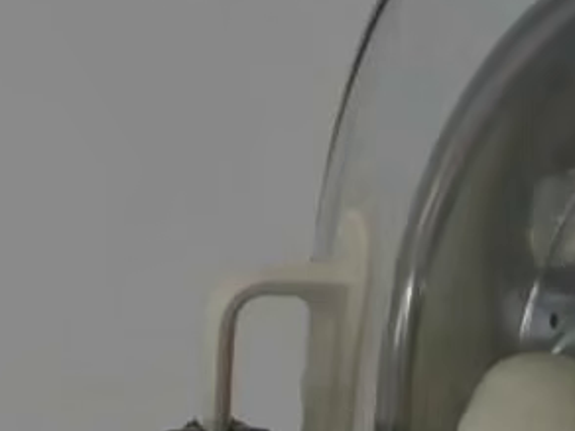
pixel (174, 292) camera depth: 46.8 cm.
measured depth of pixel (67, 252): 44.8 cm.
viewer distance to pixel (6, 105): 43.3 cm.
